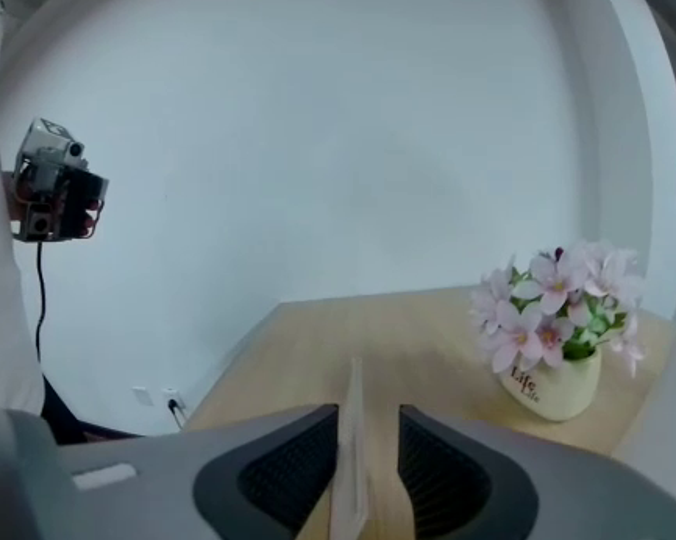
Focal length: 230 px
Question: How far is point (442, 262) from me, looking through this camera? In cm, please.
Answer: About 67.6 cm.

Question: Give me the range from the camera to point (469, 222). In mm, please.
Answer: About 650 mm.

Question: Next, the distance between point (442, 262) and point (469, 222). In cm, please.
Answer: About 15.1 cm.

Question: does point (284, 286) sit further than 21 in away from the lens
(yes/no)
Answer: Yes.

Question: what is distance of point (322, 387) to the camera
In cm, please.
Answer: About 31.6 cm.

